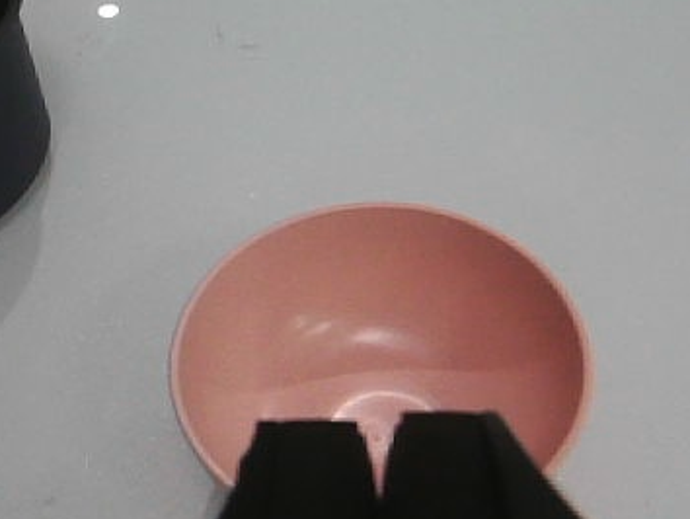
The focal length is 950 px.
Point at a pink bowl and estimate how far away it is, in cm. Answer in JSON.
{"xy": [359, 313], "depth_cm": 39.4}
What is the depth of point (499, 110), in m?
0.501
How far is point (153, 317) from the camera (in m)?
0.407
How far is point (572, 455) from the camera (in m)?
0.357
